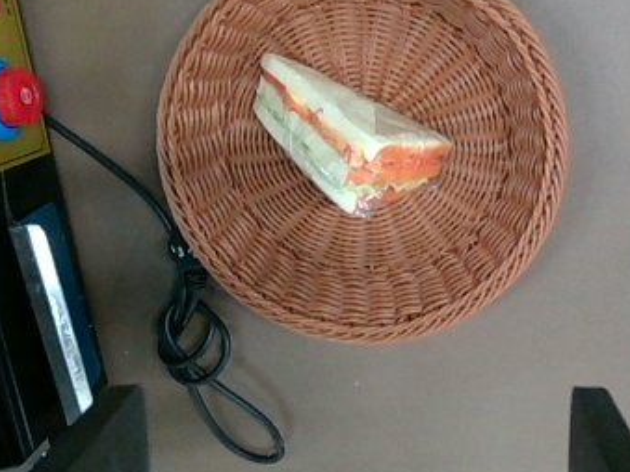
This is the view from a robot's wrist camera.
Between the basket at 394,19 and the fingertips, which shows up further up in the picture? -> The basket at 394,19
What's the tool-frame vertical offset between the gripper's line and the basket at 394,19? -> Up by 0.098m
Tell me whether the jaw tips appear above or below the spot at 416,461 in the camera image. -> Above
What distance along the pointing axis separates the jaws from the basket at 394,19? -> 0.390m
